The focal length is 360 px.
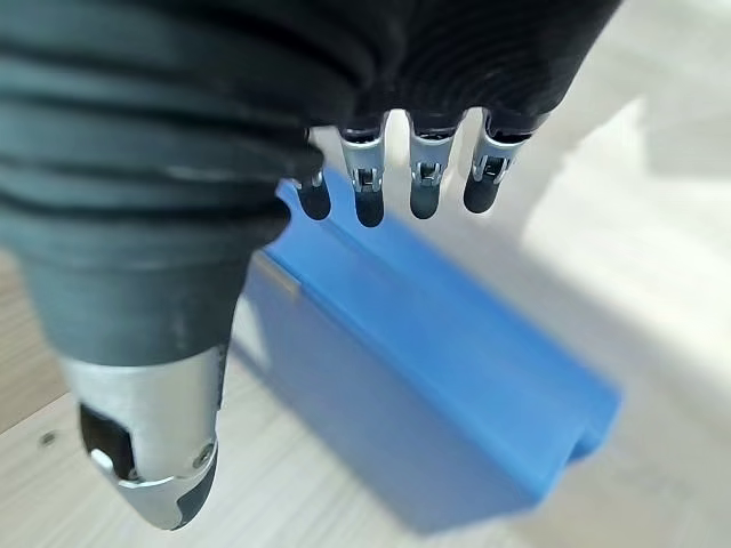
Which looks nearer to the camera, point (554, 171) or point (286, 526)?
point (554, 171)

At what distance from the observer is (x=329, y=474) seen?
0.344 meters

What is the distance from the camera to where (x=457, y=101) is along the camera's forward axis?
7.2cm

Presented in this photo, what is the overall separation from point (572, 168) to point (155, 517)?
0.716ft

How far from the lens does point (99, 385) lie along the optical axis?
6.3 centimetres

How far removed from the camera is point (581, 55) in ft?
0.202

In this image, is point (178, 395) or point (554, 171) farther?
point (554, 171)

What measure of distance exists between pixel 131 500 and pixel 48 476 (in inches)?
11.40

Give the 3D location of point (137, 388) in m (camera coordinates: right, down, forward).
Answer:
(-0.040, 0.018, 0.066)

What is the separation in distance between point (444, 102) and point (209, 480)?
4.54 inches

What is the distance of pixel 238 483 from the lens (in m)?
0.322

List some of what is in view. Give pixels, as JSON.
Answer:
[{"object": "blue folder", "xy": [457, 377]}]

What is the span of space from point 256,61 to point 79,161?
0.078 ft

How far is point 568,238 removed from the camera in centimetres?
19.7

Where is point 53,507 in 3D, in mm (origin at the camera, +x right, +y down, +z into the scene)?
(-239, 172, 279)

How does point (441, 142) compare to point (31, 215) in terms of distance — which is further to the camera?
point (441, 142)

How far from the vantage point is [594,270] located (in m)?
0.198

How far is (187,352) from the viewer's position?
0.065 meters
